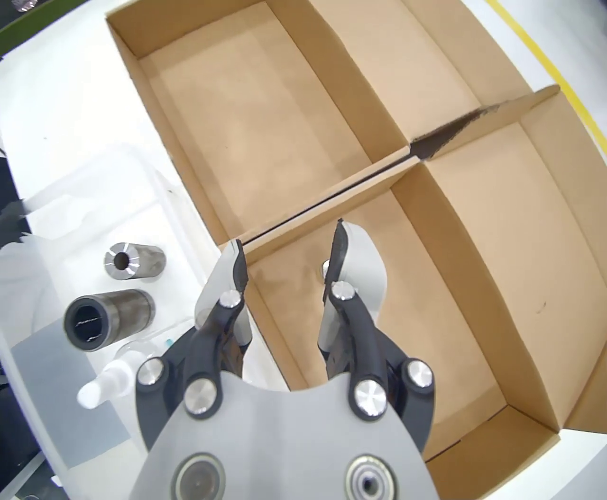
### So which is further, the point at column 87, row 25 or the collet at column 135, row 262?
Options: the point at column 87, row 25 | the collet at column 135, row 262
the point at column 87, row 25

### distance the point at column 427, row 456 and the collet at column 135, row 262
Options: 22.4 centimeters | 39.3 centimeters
39.3 centimeters

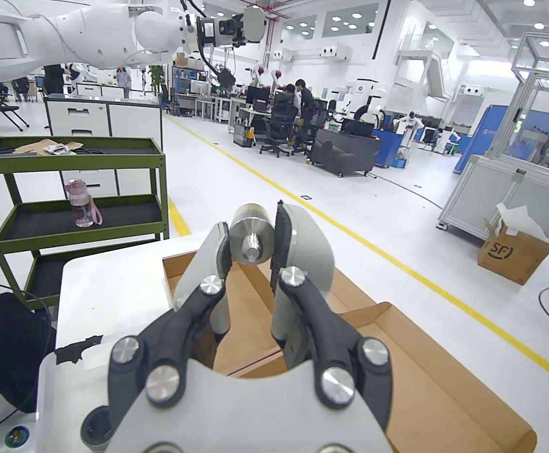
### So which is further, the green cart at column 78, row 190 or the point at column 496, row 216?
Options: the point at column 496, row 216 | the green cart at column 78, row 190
the point at column 496, row 216

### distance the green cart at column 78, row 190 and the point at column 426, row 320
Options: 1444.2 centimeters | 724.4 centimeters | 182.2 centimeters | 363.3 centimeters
182.2 centimeters

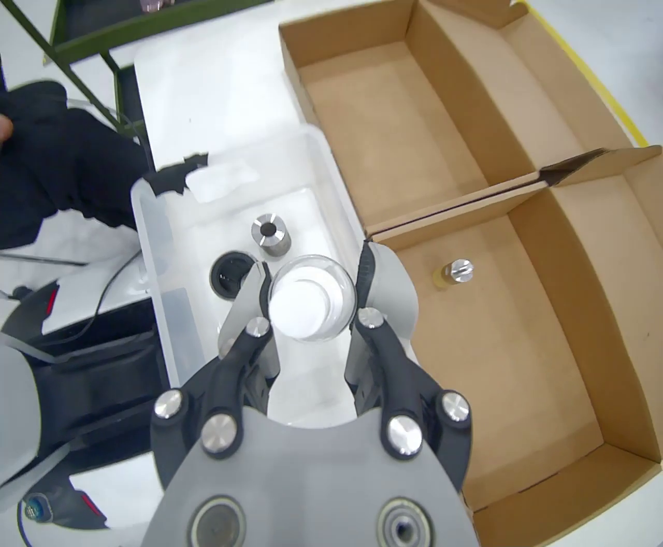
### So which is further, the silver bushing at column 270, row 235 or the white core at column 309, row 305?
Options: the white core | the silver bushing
the silver bushing

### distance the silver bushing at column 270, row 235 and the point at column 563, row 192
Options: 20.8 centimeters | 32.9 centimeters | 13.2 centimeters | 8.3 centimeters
32.9 centimeters

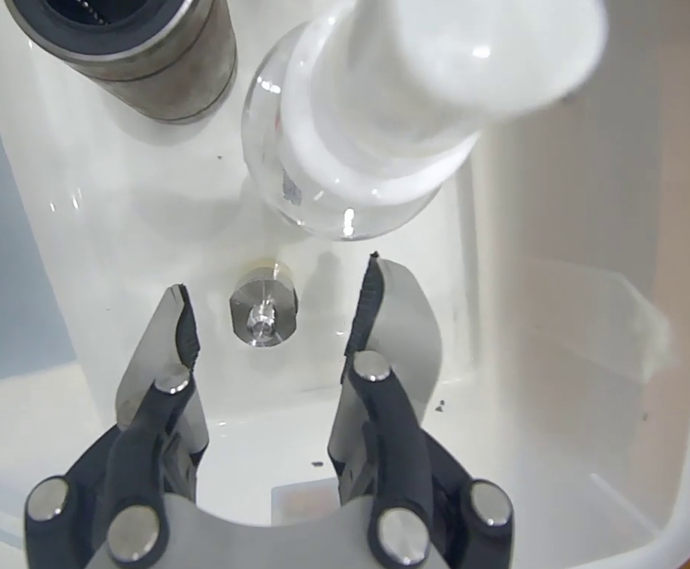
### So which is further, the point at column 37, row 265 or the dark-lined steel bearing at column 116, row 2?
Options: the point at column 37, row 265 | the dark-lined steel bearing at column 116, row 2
the point at column 37, row 265

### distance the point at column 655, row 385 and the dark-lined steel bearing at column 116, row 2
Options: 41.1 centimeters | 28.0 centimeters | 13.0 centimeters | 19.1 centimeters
19.1 centimeters

